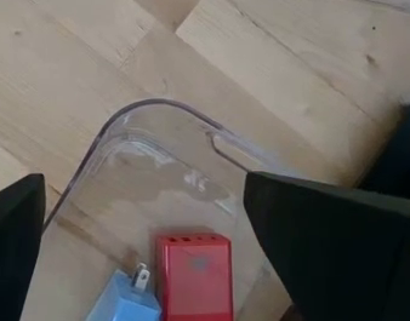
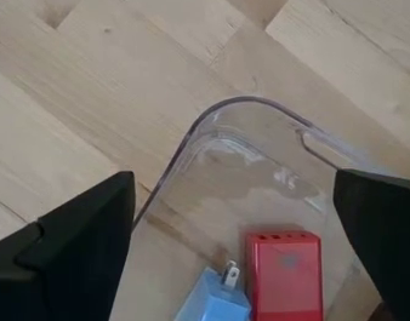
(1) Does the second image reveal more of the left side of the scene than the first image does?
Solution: yes
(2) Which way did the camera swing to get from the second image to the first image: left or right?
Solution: right
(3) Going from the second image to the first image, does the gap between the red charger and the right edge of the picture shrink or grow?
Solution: grow
